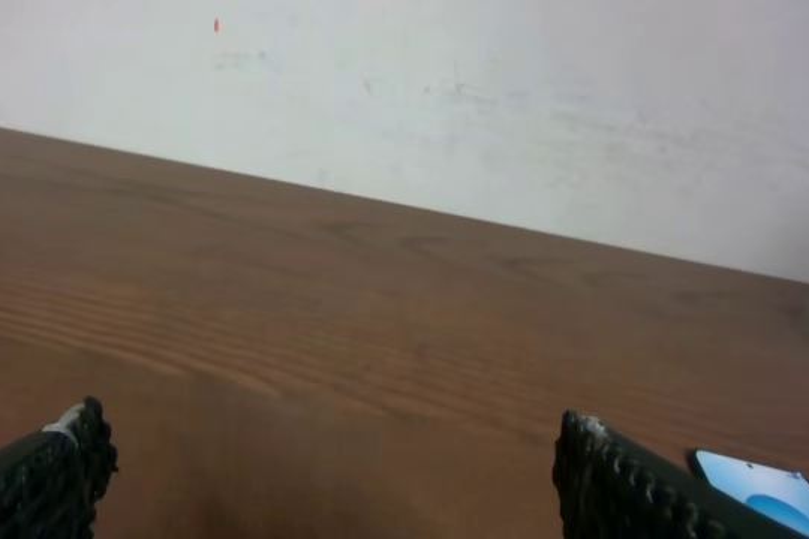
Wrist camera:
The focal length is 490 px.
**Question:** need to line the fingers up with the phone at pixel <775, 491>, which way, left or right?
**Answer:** Right

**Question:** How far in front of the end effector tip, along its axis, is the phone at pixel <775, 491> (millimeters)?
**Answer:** Approximately 143 mm

